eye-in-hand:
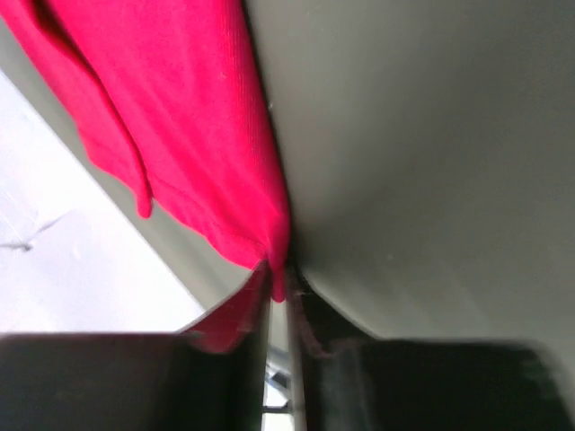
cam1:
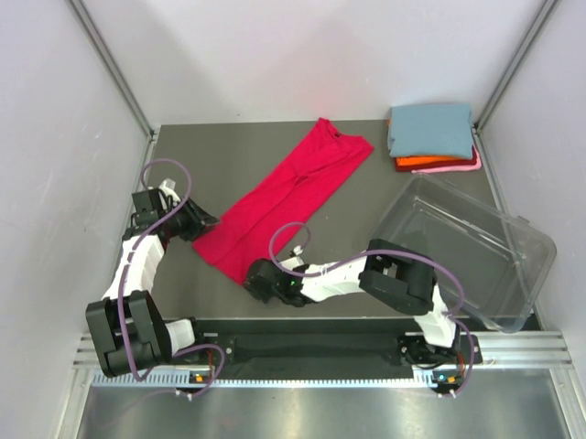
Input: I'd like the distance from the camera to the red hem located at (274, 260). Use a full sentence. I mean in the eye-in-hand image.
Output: The red hem located at (274, 260) sits 5.4 inches from the camera.
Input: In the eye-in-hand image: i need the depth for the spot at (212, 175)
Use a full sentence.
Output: The picture puts the spot at (212, 175) at a depth of 5.5 inches.
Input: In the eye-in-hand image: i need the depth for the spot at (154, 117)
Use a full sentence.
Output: Seen from the camera, the spot at (154, 117) lies at a depth of 5.6 inches.
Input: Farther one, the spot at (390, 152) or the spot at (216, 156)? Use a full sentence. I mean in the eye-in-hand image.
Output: Of the spot at (390, 152) and the spot at (216, 156), the more distant from the viewpoint is the spot at (216, 156).
